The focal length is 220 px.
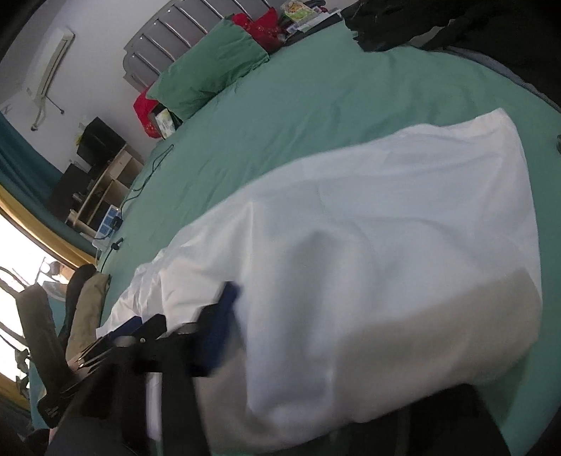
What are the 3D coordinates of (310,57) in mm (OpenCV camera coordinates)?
(77, -443, 433)

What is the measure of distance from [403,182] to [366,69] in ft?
0.814

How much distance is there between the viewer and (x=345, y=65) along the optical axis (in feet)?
0.928

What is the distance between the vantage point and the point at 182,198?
33.4cm

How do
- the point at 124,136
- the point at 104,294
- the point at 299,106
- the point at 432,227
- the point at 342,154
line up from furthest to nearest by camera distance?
the point at 124,136
the point at 104,294
the point at 299,106
the point at 342,154
the point at 432,227

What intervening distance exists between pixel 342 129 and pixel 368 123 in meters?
0.026

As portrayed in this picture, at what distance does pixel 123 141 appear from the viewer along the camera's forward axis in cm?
148.6

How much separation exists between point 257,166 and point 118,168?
187.1cm

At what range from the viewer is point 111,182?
141.0cm

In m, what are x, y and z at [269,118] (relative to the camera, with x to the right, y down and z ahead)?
(-0.017, -0.168, 0.304)

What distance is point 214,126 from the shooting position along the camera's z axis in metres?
0.503

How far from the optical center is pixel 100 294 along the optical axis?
373mm

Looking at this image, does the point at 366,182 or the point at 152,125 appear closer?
the point at 366,182

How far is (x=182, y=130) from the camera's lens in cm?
89.2

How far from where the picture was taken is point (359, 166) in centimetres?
13.9

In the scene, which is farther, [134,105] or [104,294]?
[134,105]

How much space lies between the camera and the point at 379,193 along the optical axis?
0.379 ft

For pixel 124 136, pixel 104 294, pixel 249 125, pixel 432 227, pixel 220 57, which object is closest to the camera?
pixel 432 227

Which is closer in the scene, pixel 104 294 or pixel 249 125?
pixel 249 125

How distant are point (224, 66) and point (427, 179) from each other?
1.099 meters

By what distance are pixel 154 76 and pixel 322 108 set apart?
1.830 meters

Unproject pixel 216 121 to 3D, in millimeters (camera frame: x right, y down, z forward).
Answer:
(-176, -295, 532)

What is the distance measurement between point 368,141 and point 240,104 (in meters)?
0.443
